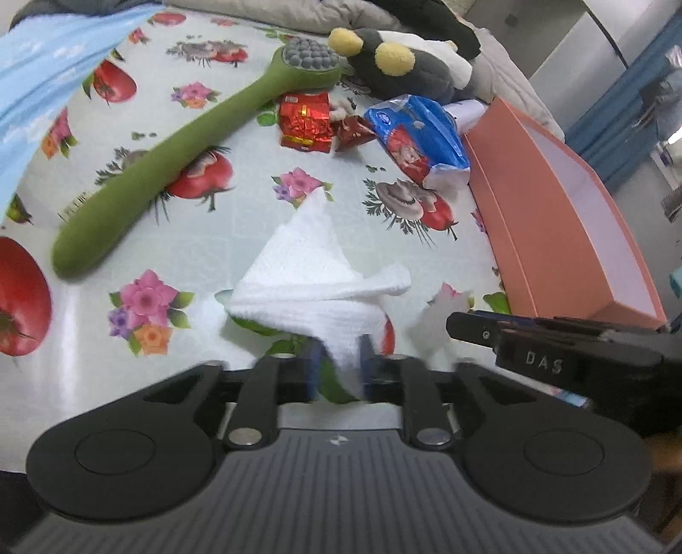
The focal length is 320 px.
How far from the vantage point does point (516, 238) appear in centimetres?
32.8

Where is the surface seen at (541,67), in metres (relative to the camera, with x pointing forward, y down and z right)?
(1.421, -1.272, 1.284)

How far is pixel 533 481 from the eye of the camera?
0.039 meters

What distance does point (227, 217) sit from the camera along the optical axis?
239 mm

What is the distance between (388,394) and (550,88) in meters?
2.396

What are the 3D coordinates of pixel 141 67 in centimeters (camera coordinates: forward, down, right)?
(28.0, -24.9, -24.7)

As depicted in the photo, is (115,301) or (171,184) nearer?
(115,301)

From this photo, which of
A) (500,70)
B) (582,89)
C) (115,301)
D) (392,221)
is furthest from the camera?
(582,89)

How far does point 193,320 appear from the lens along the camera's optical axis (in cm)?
19.0

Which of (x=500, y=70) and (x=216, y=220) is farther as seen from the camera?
(x=500, y=70)

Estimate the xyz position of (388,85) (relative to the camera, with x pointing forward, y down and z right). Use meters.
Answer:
(0.421, -0.275, 0.072)

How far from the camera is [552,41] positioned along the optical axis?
4.224ft

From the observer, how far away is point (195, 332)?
0.187 meters

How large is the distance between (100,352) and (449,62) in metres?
0.624

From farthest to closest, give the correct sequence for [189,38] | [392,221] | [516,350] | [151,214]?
[189,38]
[392,221]
[151,214]
[516,350]

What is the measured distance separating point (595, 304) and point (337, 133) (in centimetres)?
32.7

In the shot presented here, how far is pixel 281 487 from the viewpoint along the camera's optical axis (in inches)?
1.75

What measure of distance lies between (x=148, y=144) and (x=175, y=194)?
74mm

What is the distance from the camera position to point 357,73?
1.569 ft

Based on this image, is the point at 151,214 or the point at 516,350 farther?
the point at 151,214

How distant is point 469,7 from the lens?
4.674ft

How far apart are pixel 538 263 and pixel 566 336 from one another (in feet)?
0.633

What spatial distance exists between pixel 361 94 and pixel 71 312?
0.464 metres
